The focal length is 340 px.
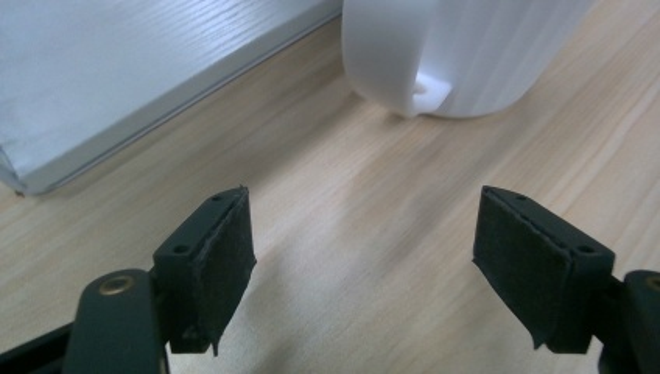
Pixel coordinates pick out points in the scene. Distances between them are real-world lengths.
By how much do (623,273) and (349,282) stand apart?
97 mm

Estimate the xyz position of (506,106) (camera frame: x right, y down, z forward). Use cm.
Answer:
(7.6, -3.4, 14.3)

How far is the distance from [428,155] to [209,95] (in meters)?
0.101

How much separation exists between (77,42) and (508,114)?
197 millimetres

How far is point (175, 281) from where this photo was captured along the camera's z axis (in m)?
0.065

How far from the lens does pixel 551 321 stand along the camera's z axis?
68mm

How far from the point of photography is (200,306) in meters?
0.066

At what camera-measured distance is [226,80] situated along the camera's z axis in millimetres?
154

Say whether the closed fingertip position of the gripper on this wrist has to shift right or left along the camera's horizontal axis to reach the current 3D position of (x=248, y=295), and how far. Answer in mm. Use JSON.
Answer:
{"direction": "left", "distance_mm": 38}

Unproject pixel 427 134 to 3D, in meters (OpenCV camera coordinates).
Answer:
(0.042, -0.022, 0.145)

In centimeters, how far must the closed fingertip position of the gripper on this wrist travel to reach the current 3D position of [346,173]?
2.6

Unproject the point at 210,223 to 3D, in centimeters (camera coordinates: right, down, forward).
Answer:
(-2.7, 0.8, 7.6)

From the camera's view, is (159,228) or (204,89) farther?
(204,89)

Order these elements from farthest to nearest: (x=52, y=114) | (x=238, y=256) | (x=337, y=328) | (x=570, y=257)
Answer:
(x=52, y=114) → (x=337, y=328) → (x=238, y=256) → (x=570, y=257)

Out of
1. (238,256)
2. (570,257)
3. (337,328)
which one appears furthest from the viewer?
(337,328)

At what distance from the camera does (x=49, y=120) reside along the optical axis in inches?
5.14

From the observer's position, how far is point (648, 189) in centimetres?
13.3

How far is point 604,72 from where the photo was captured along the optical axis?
16.2 cm

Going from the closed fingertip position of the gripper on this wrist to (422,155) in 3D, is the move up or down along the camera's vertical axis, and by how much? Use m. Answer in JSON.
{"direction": "up", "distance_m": 0.020}

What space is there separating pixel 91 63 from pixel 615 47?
251 millimetres

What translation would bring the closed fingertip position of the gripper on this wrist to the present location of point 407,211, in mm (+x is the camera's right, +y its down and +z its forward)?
(19, 3, 16)

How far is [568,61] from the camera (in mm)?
165

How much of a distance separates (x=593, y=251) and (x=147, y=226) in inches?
5.25

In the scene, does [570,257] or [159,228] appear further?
[159,228]

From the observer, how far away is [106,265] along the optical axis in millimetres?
118

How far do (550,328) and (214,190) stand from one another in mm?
114

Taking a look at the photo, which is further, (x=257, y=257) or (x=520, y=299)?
(x=257, y=257)
